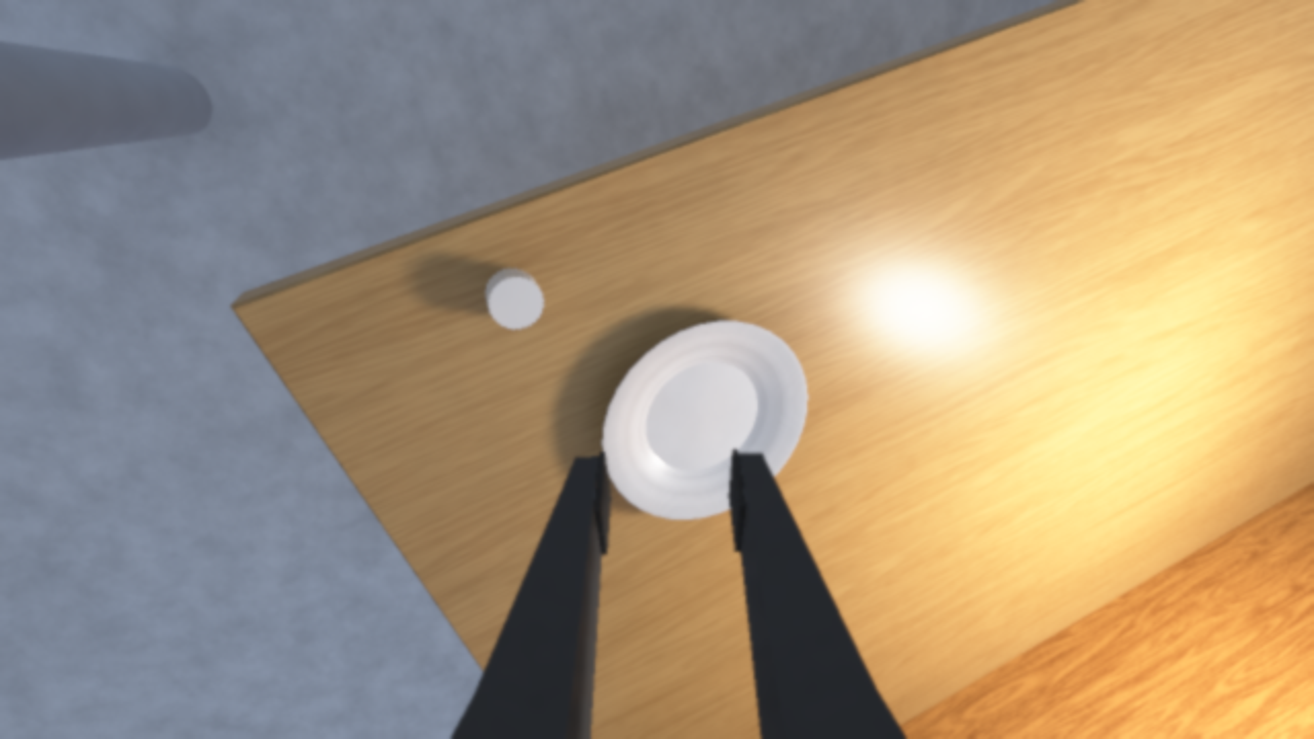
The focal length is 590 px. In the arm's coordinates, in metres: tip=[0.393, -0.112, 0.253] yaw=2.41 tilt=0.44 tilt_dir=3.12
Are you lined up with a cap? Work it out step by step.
Cap: pixel (514, 298)
Going straight down, the gripper lands at: (517, 239)
Error right in the image ~ -0.009 m
Error up in the image ~ -0.029 m
Image right, in the arm's axes = (cos(yaw), sin(yaw)) = (cos(2.41), sin(2.41)) = (-0.744, 0.668)
Image up, in the arm's axes = (-sin(yaw), cos(yaw)) = (-0.668, -0.744)
Move = error right * image right + error up * image up = -0.009 * (-0.744, 0.668) + (-0.029) * (-0.668, -0.744) = (0.026, 0.016) m
Target = tip + move = (0.393, -0.112) + (0.026, 0.016) = (0.419, -0.096) m
Distance to move = sqrt(0.026**2 + 0.016**2) = 0.031 m
Lined up (within 0.02 m)? 0.031 >= 0.02, so no
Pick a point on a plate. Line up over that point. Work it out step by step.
Plate: pixel (703, 417)
Going straight down, the gripper lands at: (517, 239)
Error right in the image ~ 0.117 m
Error up in the image ~ -0.144 m
Image right, in the arm's axes = (cos(yaw), sin(yaw)) = (cos(2.41), sin(2.41)) = (-0.744, 0.668)
Image up, in the arm's axes = (-sin(yaw), cos(yaw)) = (-0.668, -0.744)
Move = error right * image right + error up * image up = 0.117 * (-0.744, 0.668) + (-0.144) * (-0.668, -0.744) = (0.009, 0.185) m
Target = tip + move = (0.393, -0.112) + (0.009, 0.185) = (0.402, 0.073) m
Distance to move = sqrt(0.009**2 + 0.185**2) = 0.185 m
Lined up before the move (within 0.02 m)? 0.185 >= 0.02, so no
